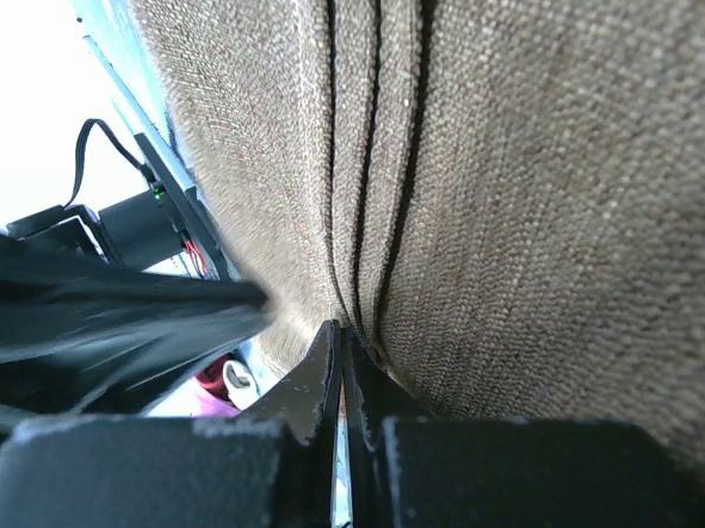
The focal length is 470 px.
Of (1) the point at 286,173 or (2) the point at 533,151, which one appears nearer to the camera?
(2) the point at 533,151

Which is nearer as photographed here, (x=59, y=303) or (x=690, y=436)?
(x=690, y=436)

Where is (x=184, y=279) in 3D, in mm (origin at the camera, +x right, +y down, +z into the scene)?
(-62, 6, 171)

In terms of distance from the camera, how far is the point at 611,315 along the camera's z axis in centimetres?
6.2

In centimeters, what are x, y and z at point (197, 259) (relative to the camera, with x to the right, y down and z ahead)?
(-14.6, -0.4, 43.8)

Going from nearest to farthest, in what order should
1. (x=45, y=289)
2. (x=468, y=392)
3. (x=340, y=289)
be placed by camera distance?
1. (x=468, y=392)
2. (x=340, y=289)
3. (x=45, y=289)

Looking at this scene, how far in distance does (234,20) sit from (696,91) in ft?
0.30

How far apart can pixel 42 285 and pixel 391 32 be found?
5.35 inches

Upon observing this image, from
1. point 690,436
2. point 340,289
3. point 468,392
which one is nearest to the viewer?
point 690,436

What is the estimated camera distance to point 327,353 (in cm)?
11.3

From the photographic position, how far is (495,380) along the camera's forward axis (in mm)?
91

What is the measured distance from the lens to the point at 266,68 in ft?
0.34

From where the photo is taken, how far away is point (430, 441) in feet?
0.11

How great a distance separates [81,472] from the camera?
1.21 inches

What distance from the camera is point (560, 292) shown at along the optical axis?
6.8cm

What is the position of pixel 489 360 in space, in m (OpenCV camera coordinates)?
(0.026, 0.019, 0.089)

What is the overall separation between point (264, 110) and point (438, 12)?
0.06 meters

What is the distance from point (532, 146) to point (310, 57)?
46mm

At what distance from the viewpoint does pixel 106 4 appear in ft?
0.97

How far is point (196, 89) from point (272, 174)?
41mm

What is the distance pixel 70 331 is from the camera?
0.465 feet

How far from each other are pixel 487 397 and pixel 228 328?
107 mm

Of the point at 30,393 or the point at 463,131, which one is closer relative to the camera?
the point at 463,131
